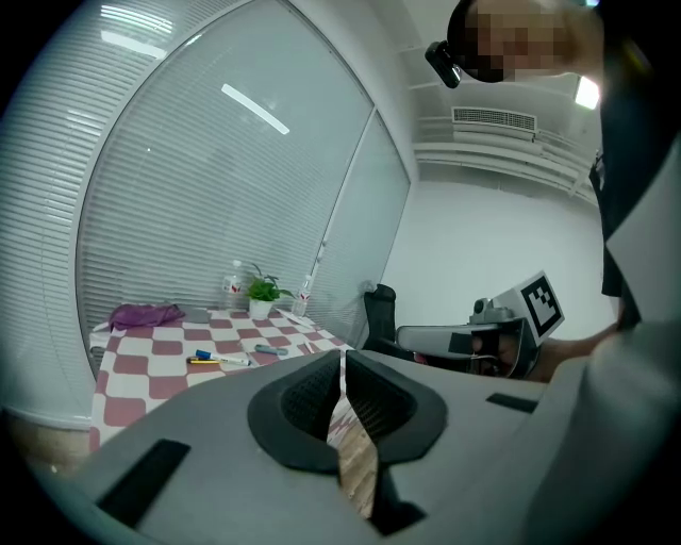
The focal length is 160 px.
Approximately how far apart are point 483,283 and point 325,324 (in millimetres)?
1705

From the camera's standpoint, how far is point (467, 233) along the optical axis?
1551mm

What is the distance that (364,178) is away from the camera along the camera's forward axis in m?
1.152

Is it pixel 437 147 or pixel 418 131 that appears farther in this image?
pixel 418 131

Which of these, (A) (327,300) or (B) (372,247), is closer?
(A) (327,300)

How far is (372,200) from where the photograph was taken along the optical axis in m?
1.326

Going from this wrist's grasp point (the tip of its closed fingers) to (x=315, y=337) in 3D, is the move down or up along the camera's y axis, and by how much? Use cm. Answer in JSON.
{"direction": "down", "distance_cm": 23.5}

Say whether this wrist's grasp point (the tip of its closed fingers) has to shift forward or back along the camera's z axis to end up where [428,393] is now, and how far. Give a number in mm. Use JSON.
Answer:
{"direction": "back", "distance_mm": 58}

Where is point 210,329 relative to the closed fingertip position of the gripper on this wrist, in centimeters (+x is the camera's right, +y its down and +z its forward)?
(-45.0, 14.1, 32.7)

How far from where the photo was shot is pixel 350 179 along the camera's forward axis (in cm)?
103.8

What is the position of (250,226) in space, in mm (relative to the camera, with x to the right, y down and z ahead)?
(-401, -204, 643)

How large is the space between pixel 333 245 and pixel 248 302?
642 millimetres

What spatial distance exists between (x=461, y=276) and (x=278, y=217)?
6.036ft

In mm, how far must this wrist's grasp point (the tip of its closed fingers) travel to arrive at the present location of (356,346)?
2012

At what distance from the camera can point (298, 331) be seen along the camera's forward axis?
0.672 metres

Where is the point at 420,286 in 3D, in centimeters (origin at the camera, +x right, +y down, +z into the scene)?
(90.7, 16.8, 171.0)

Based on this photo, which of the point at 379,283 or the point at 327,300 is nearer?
the point at 327,300

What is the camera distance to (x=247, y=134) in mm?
486

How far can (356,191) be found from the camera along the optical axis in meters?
1.123

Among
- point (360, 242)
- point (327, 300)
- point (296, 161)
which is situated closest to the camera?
point (296, 161)

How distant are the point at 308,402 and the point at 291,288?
888mm

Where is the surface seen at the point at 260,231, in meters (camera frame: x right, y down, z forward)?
(-0.374, -0.188, 0.684)

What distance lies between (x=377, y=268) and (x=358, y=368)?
66.86 inches

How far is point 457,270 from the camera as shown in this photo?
1556 millimetres

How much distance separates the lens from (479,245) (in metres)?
1.473

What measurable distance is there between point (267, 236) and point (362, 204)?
813mm

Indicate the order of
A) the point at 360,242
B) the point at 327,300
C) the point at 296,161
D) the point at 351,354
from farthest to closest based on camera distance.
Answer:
1. the point at 360,242
2. the point at 327,300
3. the point at 296,161
4. the point at 351,354
